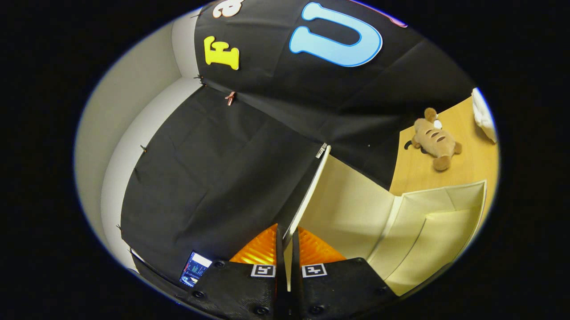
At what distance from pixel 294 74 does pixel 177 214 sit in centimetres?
110.3

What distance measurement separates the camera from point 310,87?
62.1 centimetres

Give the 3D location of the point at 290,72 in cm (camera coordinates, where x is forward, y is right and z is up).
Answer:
(57.0, 1.0, 52.1)

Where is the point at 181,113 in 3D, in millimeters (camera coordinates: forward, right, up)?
(861, -852, 479)

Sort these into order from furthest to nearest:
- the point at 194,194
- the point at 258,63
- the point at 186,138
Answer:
the point at 186,138 → the point at 194,194 → the point at 258,63

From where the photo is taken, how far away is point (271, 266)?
2.53 inches

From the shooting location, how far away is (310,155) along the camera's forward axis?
2.787 ft

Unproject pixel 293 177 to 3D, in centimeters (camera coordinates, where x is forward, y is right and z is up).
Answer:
(80.0, 2.9, -7.4)

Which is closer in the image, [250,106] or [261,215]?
[261,215]

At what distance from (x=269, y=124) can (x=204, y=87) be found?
0.797 meters

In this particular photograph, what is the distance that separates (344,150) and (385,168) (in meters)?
0.286

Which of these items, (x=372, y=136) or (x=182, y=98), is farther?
(x=182, y=98)

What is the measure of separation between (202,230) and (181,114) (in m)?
0.988

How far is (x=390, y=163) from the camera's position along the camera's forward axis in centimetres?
69.3

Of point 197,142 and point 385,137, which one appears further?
point 197,142

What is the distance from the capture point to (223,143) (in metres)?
0.828

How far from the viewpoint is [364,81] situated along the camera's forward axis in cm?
43.4

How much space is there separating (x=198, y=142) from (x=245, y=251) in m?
0.948

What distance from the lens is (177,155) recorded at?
76.2 cm

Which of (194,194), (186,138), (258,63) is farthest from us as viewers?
(186,138)

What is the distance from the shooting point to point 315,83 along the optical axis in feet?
1.895

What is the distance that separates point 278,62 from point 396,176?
77.8 cm

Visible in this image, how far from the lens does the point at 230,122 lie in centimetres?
88.1
